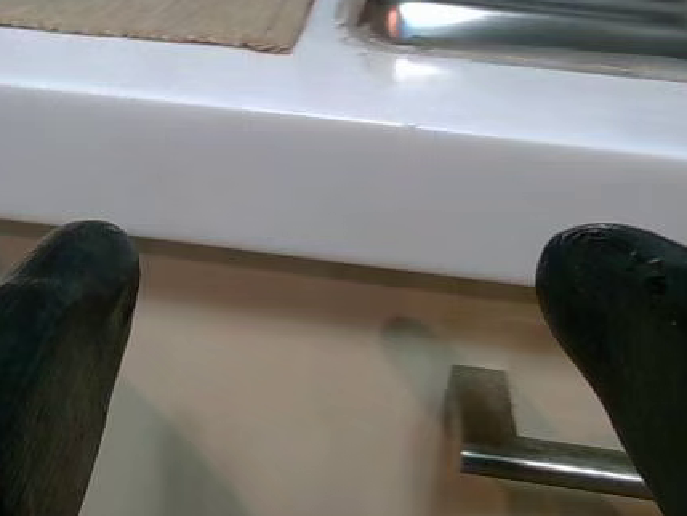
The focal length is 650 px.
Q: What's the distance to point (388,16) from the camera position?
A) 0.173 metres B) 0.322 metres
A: A
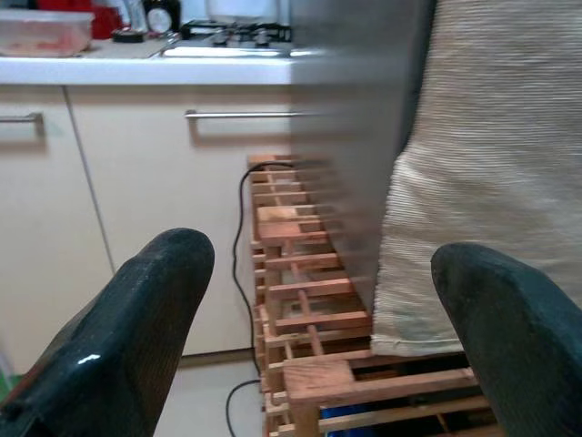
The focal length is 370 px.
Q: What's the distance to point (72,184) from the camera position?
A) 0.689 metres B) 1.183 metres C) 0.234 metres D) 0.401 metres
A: A
